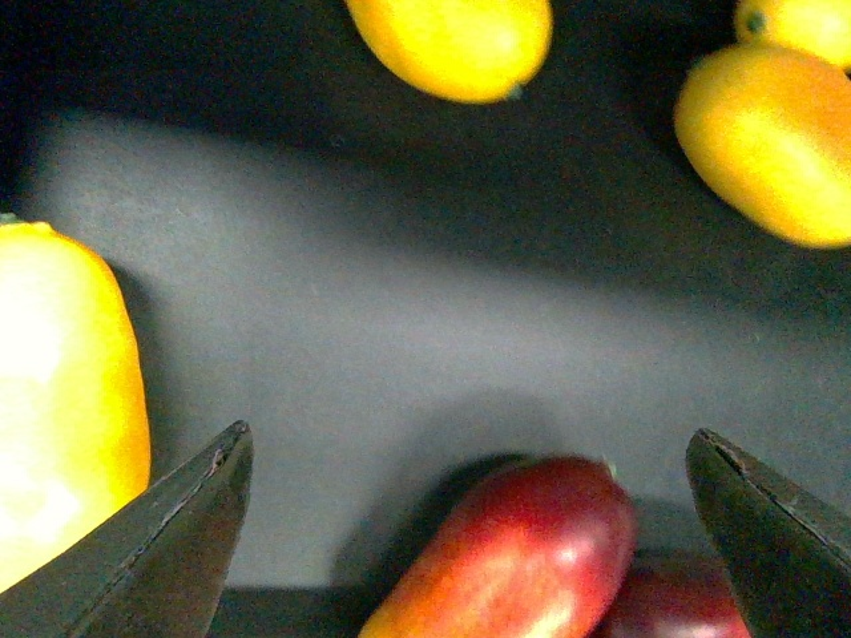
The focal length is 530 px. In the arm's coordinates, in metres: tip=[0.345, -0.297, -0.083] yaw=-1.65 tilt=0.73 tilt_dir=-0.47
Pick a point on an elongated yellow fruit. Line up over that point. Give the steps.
Elongated yellow fruit: at (60, 400)
Going straight down, the gripper lands at: (346, 418)
Error right in the image ≈ -0.088 m
Error up in the image ≈ 0.006 m
Image right, in the arm's axes = (cos(yaw), sin(yaw)) = (cos(-1.65), sin(-1.65)) = (-0.079, -0.997)
Image up, in the arm's axes = (-sin(yaw), cos(yaw)) = (0.997, -0.079)
Move = error right × image right + error up × image up = -0.088 × (-0.079, -0.997) + 0.006 × (0.997, -0.079) = (0.013, 0.087) m
Goal = tip + move = (0.345, -0.297) + (0.013, 0.087) = (0.358, -0.210) m
Distance to move = √(0.013² + 0.087²) = 0.088 m
Lined up before moving (within 0.02 m)? 0.088 ≥ 0.02, so no
